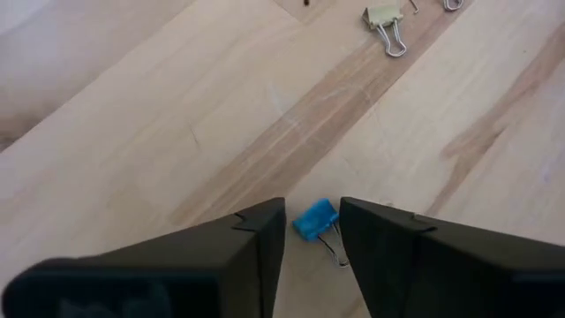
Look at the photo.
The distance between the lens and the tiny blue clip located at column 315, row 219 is 0.100 metres.
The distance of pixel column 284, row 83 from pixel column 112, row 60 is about 0.070 metres.
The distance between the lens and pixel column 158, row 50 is 0.115 metres.
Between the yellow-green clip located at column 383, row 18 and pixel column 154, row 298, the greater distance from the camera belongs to the yellow-green clip located at column 383, row 18.
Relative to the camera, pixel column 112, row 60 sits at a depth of 0.113 metres.
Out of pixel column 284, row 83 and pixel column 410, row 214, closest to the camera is pixel column 410, row 214.
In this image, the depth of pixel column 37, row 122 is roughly 0.107 metres.
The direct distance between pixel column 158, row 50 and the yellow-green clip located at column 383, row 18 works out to 0.094 metres.
